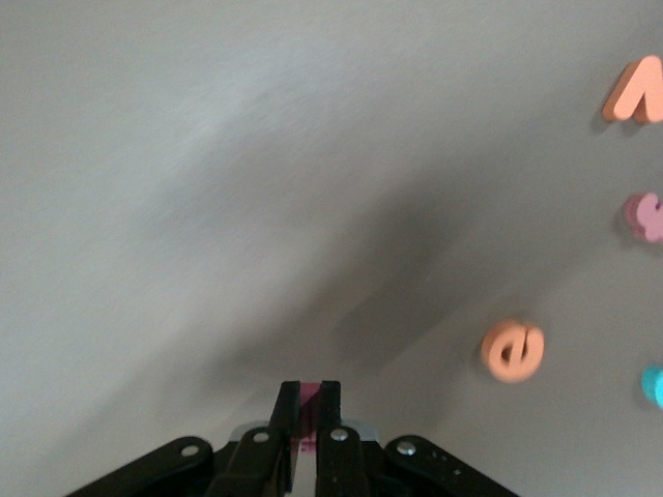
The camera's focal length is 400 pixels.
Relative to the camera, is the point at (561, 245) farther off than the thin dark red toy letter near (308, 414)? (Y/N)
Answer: Y
